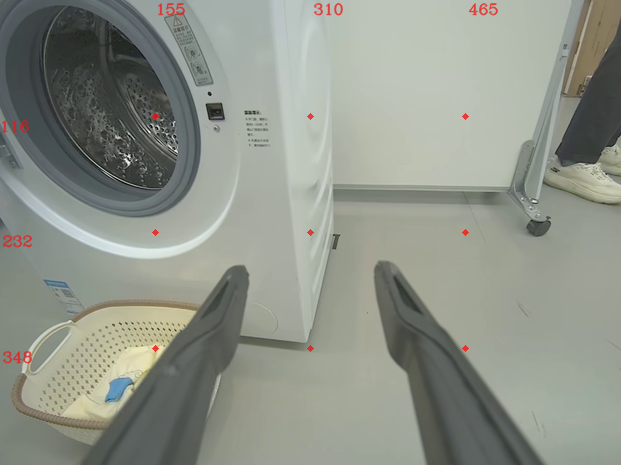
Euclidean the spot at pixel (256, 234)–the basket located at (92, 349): 401 mm
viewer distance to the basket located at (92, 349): 591 mm
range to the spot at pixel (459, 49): 847 mm
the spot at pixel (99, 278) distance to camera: 626 mm
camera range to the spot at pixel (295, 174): 455 mm
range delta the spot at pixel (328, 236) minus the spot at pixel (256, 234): 342 mm
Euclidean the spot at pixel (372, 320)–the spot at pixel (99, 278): 562 mm
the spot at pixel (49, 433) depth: 528 mm
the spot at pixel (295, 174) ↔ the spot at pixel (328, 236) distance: 395 mm
